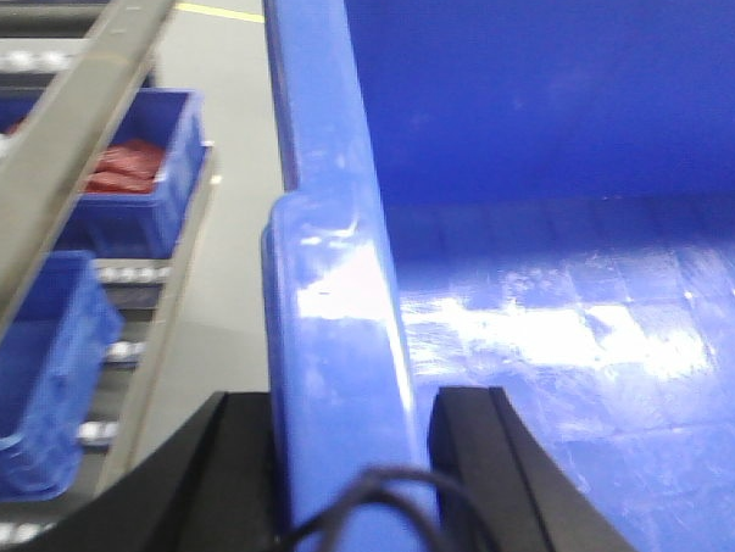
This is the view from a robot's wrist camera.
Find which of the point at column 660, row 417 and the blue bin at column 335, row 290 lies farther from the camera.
The point at column 660, row 417
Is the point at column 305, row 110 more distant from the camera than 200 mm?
No
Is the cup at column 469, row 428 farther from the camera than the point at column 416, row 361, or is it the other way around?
I can't spot any cup.
